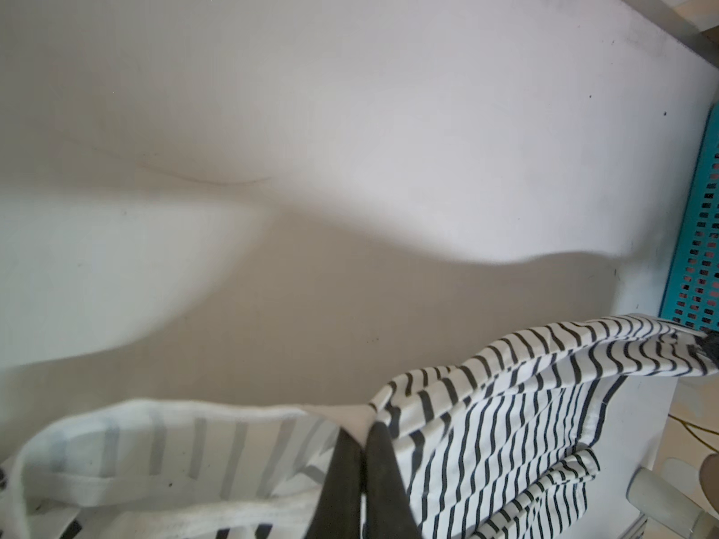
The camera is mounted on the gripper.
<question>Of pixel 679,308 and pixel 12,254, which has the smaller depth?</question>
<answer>Pixel 12,254</answer>
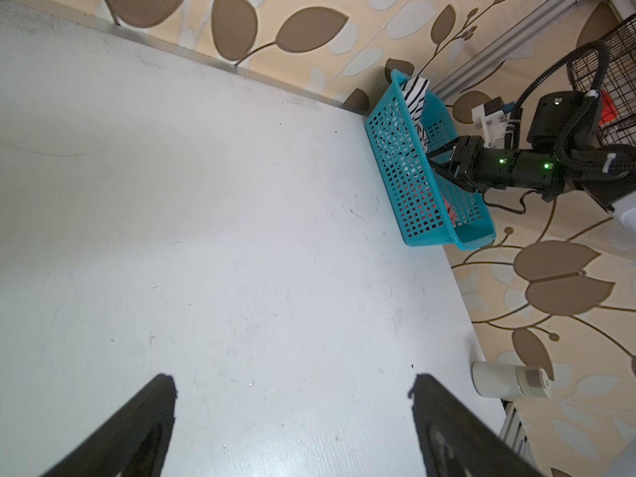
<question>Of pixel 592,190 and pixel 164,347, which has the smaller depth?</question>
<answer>Pixel 164,347</answer>
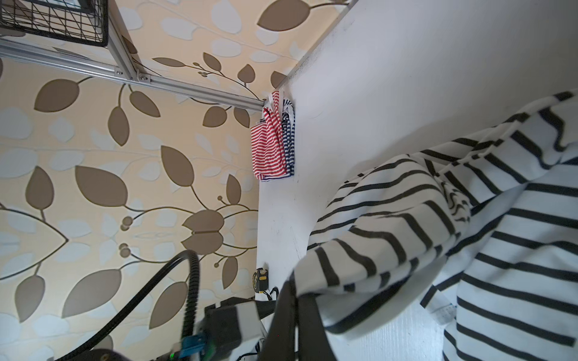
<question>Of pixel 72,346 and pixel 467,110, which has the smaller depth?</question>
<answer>Pixel 467,110</answer>
